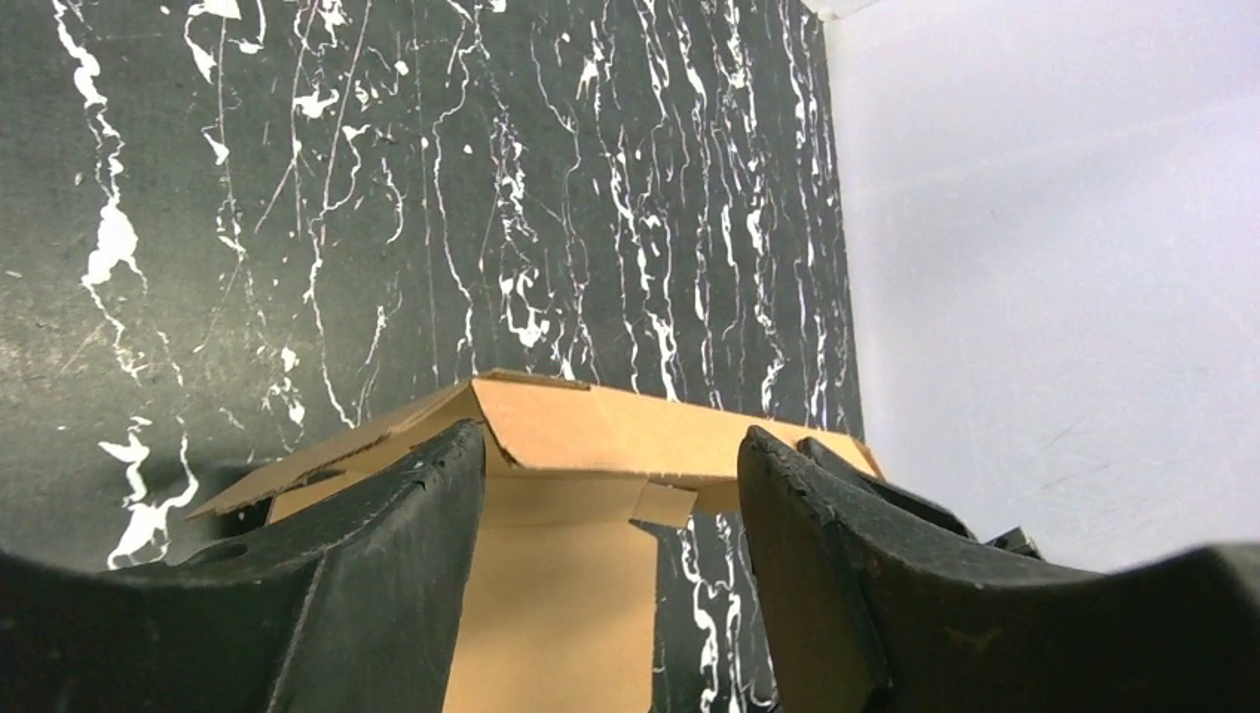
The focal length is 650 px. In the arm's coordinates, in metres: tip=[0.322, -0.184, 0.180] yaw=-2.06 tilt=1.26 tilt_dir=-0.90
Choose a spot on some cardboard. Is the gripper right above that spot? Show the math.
Cardboard: pixel (605, 456)
Going straight down, the gripper lands at: (538, 442)
Offset right in the image ≈ 0.024 m
Offset up in the image ≈ -0.002 m
Image right, in the arm's axes = (cos(yaw), sin(yaw)) = (cos(-2.06), sin(-2.06)) = (-0.470, -0.883)
Image up, in the arm's axes = (-sin(yaw), cos(yaw)) = (0.883, -0.470)
Move = offset right × image right + offset up × image up = 0.024 × (-0.470, -0.883) + (-0.002) × (0.883, -0.470) = (-0.013, -0.020) m
Target = tip + move = (0.322, -0.184) + (-0.013, -0.020) = (0.309, -0.204) m
Length of the move = √((-0.013)² + (-0.020)²) = 0.024 m
Lined up (within 0.02 m)? 0.024 ≥ 0.02, so no
